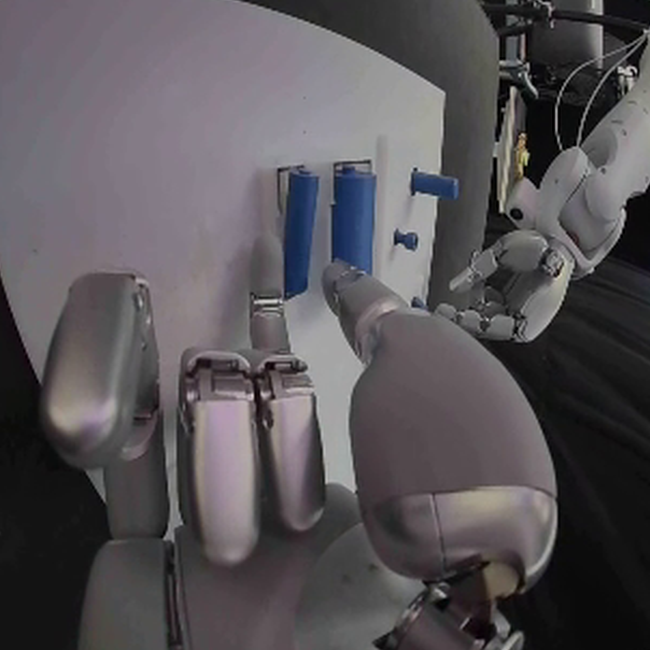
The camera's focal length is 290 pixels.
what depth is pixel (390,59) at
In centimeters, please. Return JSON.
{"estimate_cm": 19.3}
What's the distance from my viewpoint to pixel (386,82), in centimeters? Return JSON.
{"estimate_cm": 19.3}
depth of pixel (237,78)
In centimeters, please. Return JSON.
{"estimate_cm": 10.9}
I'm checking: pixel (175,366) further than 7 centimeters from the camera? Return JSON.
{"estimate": true}
